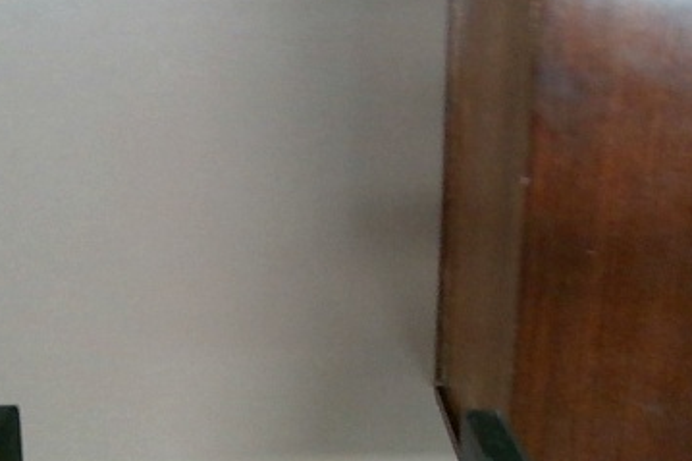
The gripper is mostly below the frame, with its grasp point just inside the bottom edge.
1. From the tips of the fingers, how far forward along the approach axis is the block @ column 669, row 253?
222mm along the approach axis.
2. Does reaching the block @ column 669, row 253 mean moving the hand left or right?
Easy: right.
